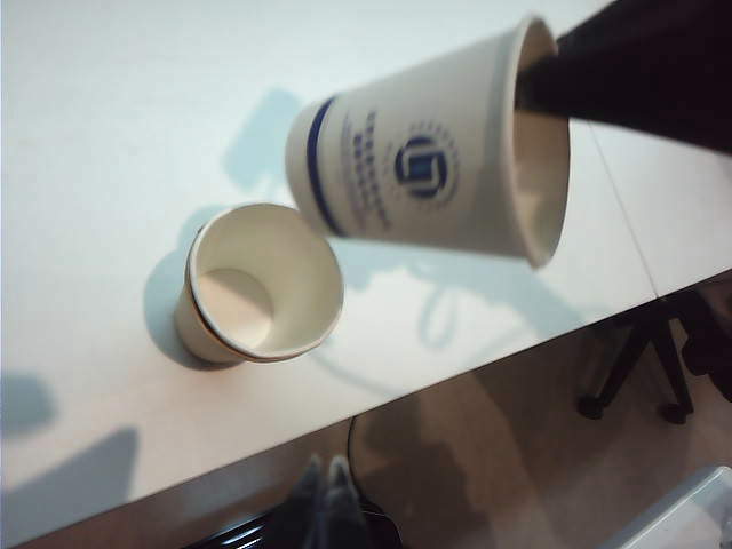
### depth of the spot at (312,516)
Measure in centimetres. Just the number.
8.7

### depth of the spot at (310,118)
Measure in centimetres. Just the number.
19.2

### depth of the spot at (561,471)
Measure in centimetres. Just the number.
158.1

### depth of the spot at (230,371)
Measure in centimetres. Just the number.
32.0

